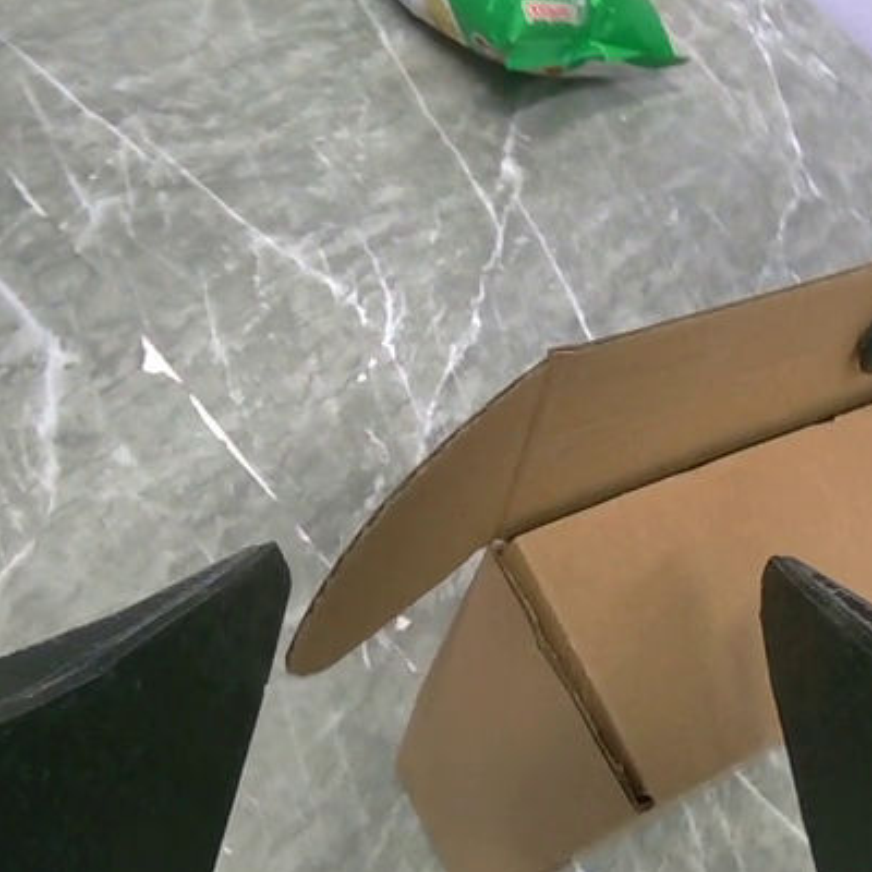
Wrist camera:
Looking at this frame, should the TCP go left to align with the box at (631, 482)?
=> no
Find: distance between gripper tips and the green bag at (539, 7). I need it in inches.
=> That's about 15.3 inches.
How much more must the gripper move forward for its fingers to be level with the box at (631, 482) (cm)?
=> The box at (631, 482): 3.6 centimeters.
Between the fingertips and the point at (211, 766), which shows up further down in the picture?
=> The point at (211, 766) is further down in the picture.
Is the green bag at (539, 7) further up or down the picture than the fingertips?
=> The green bag at (539, 7) is further up in the picture.
